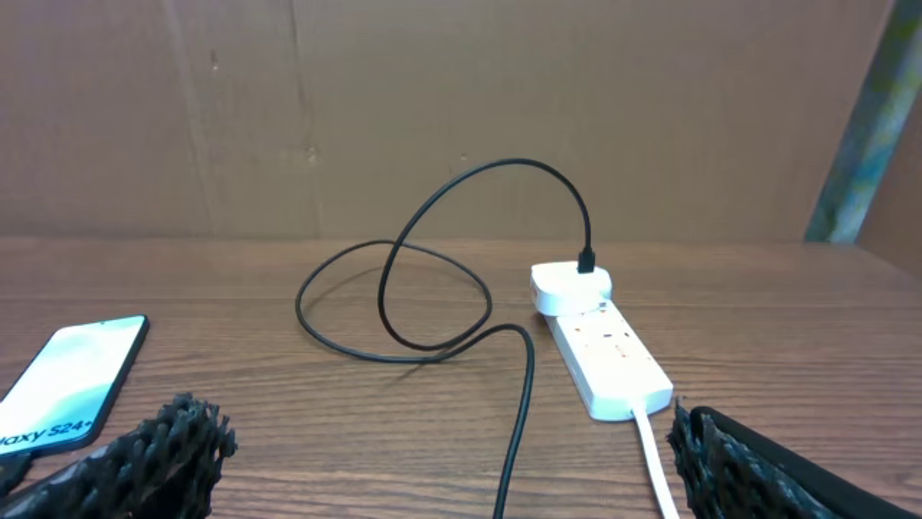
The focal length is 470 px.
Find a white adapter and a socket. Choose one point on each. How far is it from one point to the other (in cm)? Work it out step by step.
White adapter: pixel (572, 284), depth ~ 41.5 cm
Socket: pixel (605, 346), depth ~ 37.9 cm
Offset across the image ~ 5.2 cm
Depth offset = 41.5 - 37.9 = 3.6 cm
Distance = sqrt(offset across the image**2 + depth offset**2) = sqrt(5.2**2 + 3.6**2) = 6.3 cm
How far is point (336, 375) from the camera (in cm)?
38.2
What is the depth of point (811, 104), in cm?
54.9
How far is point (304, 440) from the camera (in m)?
0.32
